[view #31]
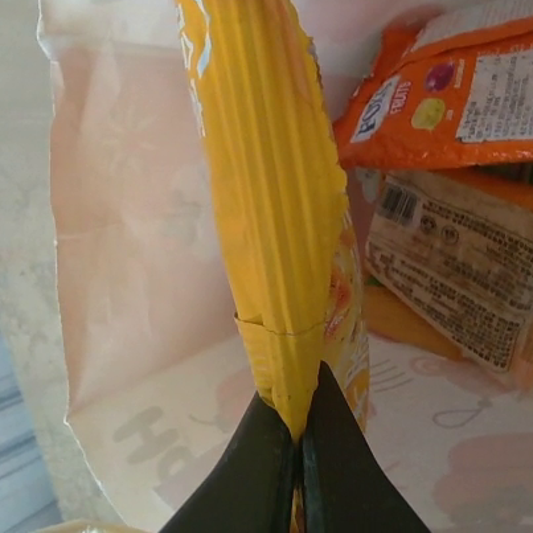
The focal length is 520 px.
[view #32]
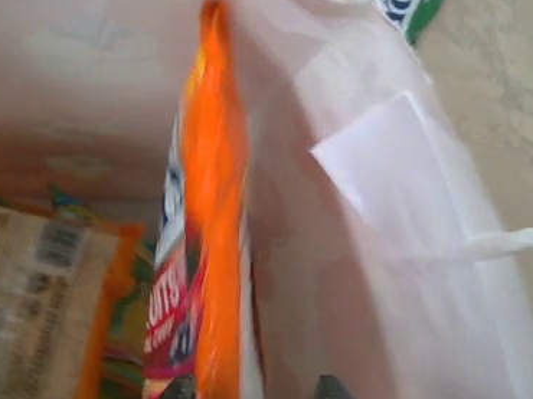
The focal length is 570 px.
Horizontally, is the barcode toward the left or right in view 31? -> right
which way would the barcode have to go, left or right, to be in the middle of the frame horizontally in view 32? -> right
